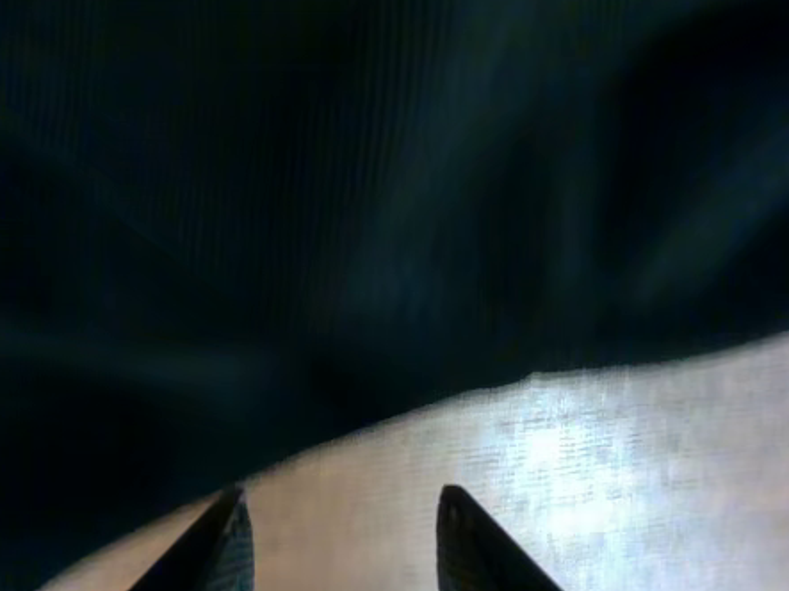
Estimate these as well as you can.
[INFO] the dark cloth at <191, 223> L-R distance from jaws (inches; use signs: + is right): -1
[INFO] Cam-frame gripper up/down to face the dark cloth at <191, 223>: up
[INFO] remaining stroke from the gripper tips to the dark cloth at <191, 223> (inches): 1
